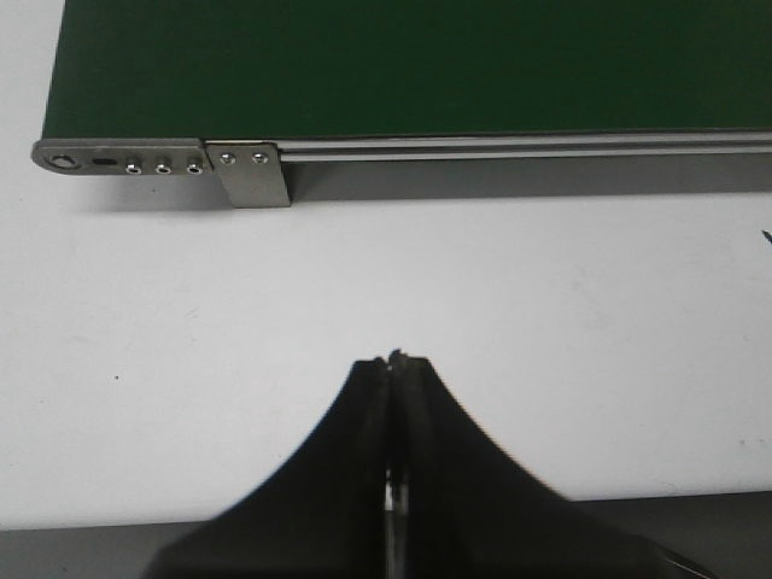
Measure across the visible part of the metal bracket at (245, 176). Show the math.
Actual size: about 3.4 cm
Endpoints: (218, 177), (283, 175)
Apparent size = sqrt((283 - 218)^2 + (177 - 175)^2) = 65 px
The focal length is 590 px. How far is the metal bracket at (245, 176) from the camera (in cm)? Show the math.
Distance from the camera = focal length * actual size / apparent size = 590 * 3.4 / 65 = 30.9 cm
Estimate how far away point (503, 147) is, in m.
0.298
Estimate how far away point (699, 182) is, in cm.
36.6
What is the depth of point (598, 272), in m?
0.343
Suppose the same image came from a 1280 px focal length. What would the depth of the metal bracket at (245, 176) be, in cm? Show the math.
Distance from the camera = focal length * actual size / apparent size = 1280 * 3.4 / 65 = 67.0 cm
